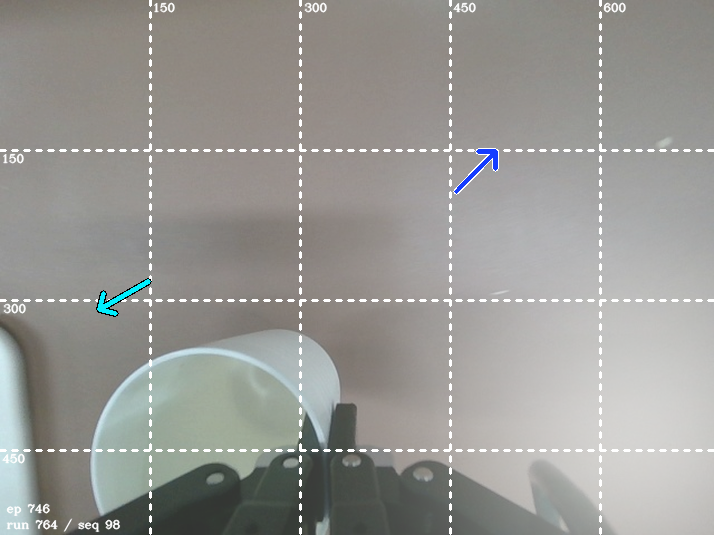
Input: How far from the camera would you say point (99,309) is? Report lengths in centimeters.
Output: 27.7
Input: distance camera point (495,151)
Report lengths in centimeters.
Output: 25.6
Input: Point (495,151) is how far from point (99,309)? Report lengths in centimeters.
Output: 26.8
